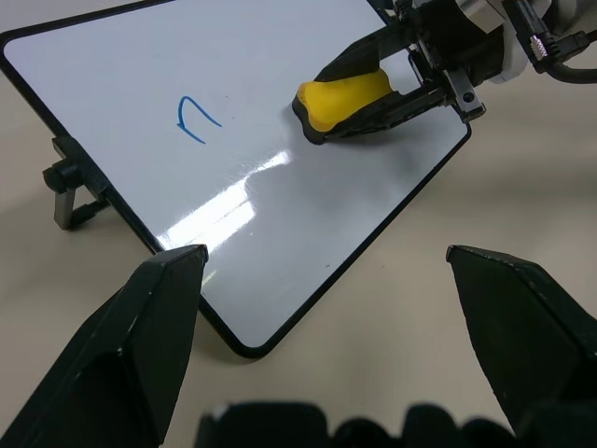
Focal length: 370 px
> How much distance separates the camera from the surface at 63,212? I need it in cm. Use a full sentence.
Relative to the camera, the surface at 63,212 sits at a depth of 22.2 centimeters.
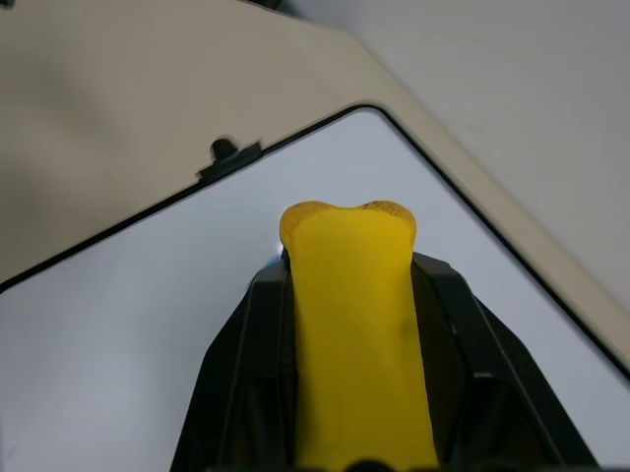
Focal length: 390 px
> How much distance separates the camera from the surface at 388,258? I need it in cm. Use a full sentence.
Relative to the camera, the surface at 388,258 sits at a depth of 9.4 centimeters.
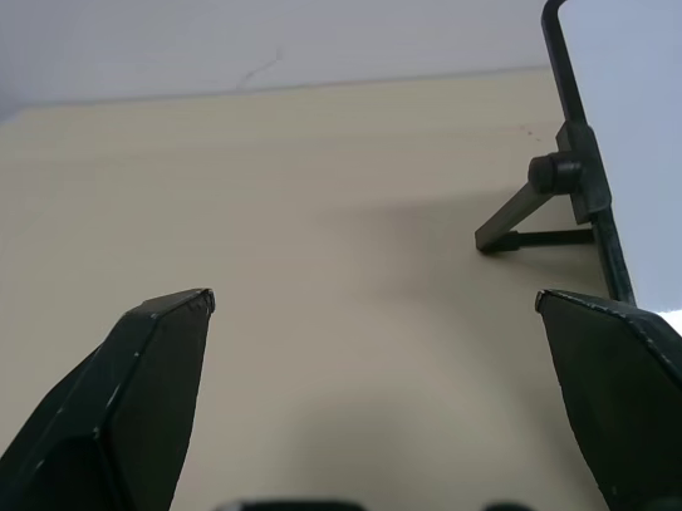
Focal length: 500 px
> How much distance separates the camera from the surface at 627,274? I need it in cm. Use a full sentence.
Relative to the camera, the surface at 627,274 sits at a depth of 14.8 centimeters.
